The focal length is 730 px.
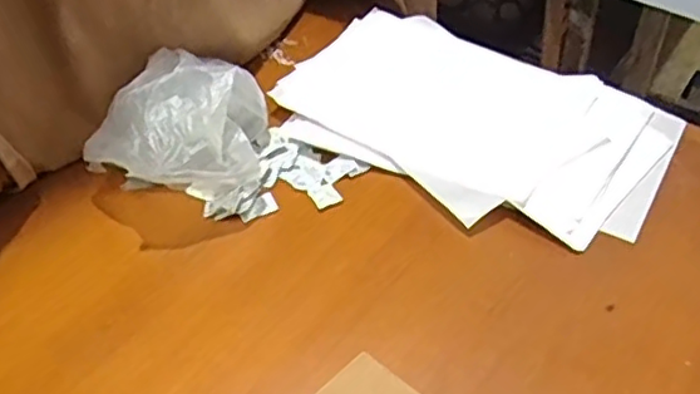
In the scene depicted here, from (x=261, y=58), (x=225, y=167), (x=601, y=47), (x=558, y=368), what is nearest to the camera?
(x=558, y=368)

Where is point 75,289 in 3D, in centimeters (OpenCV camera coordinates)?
(-27.4, 9.2, 72.5)

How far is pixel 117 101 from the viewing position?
772mm

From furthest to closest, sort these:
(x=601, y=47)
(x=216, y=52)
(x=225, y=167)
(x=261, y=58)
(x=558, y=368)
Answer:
(x=601, y=47) → (x=261, y=58) → (x=216, y=52) → (x=225, y=167) → (x=558, y=368)

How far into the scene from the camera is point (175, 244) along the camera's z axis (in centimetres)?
76.9

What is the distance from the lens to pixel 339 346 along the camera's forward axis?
0.668m

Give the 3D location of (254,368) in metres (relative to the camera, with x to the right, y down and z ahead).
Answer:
(-0.086, 0.154, 0.655)

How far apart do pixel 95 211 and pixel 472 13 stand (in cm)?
140.2

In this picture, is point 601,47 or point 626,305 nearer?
point 626,305

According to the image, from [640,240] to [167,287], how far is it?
47.9 cm

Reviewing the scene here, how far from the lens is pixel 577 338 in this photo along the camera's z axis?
675mm

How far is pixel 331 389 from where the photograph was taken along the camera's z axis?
532 millimetres

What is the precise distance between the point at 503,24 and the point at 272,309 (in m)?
1.427

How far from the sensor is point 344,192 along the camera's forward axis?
2.643 feet

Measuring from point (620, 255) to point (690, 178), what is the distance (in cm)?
13.1

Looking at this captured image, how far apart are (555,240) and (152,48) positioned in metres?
0.483

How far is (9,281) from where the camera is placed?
0.735 metres

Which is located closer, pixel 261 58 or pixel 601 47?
pixel 261 58

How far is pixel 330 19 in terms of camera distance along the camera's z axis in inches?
40.61

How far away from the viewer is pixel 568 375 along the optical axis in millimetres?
653

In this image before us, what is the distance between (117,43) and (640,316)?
1.974 feet

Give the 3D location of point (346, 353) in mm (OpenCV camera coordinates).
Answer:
(-3, 142, 664)

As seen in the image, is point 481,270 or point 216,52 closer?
point 481,270
